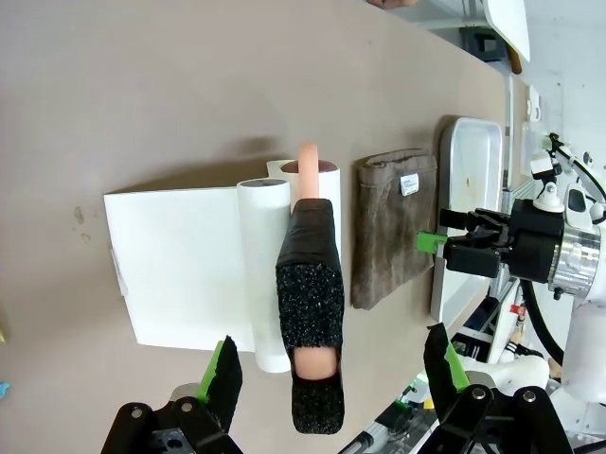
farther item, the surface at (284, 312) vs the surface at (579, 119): the surface at (579, 119)
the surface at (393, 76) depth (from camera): 35.9 cm
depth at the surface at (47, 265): 16.2 cm
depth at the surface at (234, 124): 23.5 cm
